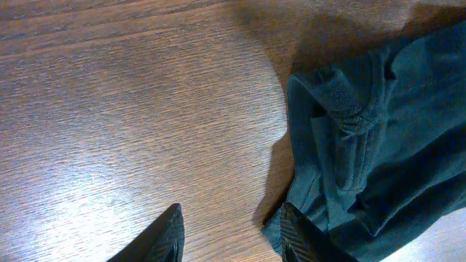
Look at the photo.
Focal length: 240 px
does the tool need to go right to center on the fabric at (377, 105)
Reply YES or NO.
YES

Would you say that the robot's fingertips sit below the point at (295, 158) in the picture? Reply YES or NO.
YES

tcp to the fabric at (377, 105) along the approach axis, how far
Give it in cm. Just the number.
3.9

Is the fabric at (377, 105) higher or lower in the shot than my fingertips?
higher

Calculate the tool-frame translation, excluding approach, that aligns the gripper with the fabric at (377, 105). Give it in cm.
7.2 to the right and 3.3 up

